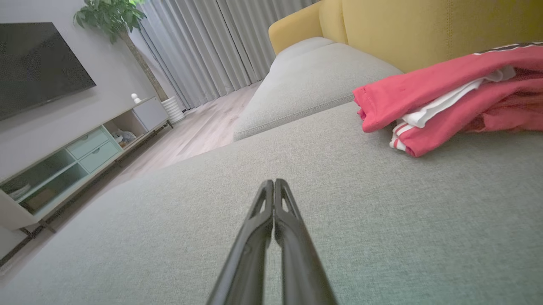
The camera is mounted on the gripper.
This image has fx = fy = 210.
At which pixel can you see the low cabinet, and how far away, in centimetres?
(x=76, y=161), 175 cm
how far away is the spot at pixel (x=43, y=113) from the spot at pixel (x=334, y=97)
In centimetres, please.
264 cm
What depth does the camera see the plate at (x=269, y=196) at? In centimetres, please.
Not in this picture
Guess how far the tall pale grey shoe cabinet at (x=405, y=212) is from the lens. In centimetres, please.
No tall pale grey shoe cabinet in this image
